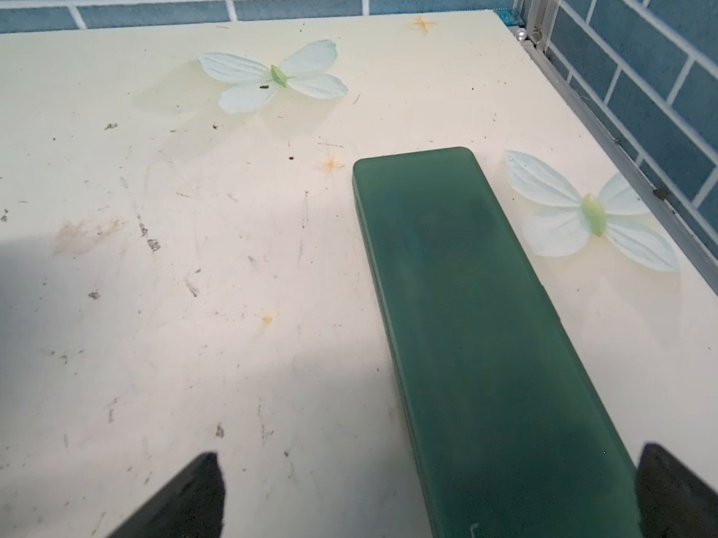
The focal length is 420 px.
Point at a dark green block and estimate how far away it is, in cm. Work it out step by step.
Position in the image: (467, 323)
Edge pixels: (399, 396), (577, 355)
Size in the image = √((577 − 399)² + (396 − 355)²) = 183 px
Real size ≈ 7.5 cm
Depth = focal length × real size ÷ size in the image = 420 × 7.5 ÷ 183 = 17.2 cm
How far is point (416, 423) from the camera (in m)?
0.151
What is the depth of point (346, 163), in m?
0.266
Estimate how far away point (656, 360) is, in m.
0.200
